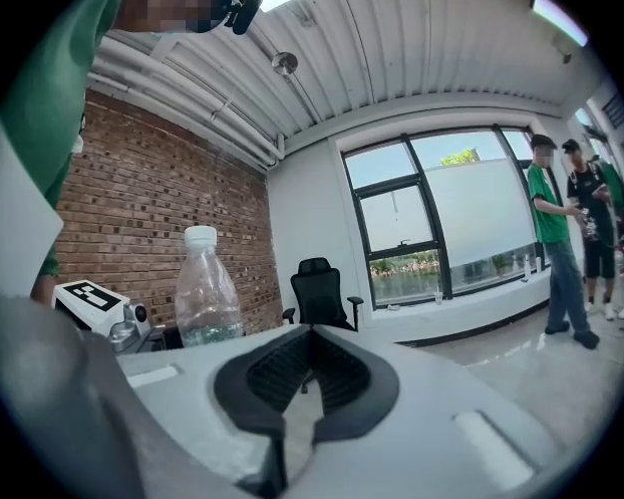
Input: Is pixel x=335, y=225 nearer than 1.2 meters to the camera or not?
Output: No.
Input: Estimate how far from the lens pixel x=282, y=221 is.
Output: 1.97 meters.
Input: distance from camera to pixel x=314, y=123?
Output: 1.73 meters.
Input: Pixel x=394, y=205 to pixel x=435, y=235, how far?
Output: 0.61 meters.
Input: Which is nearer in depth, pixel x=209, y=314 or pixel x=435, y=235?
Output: Pixel x=209, y=314.
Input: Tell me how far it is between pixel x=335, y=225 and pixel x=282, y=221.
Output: 0.73 meters.
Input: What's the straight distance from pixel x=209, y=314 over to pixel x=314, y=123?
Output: 2.41 meters.
